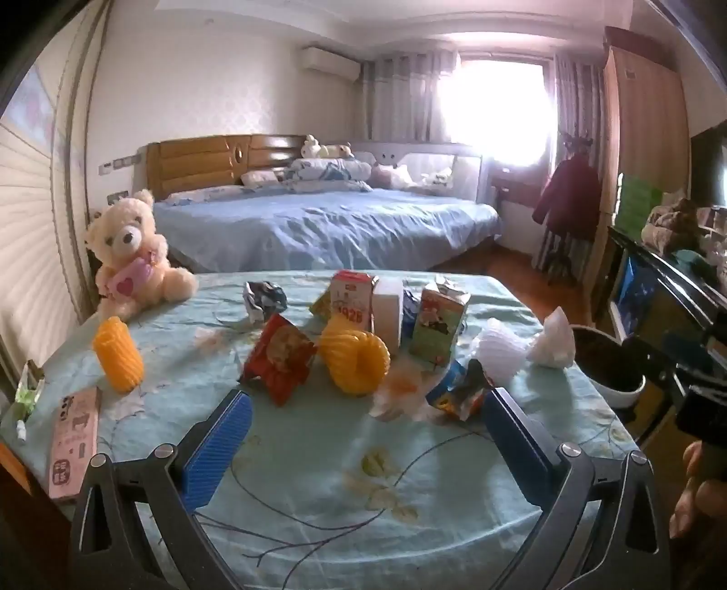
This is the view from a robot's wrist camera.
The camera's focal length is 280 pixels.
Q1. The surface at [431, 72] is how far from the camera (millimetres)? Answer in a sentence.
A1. The distance between the lens and the surface at [431, 72] is 2106 millimetres.

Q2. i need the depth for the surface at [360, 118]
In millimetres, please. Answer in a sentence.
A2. The camera sees the surface at [360, 118] at a depth of 2789 millimetres.

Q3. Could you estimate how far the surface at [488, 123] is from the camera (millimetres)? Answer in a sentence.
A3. Relative to the camera, the surface at [488, 123] sits at a depth of 2139 millimetres.

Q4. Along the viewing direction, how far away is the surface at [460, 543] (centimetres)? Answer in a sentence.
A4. The camera sees the surface at [460, 543] at a depth of 13.9 centimetres.

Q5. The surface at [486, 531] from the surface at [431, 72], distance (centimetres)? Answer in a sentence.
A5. The straight-line distance between the surface at [486, 531] and the surface at [431, 72] is 330.2 centimetres.

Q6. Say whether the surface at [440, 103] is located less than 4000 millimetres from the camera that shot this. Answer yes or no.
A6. Yes.

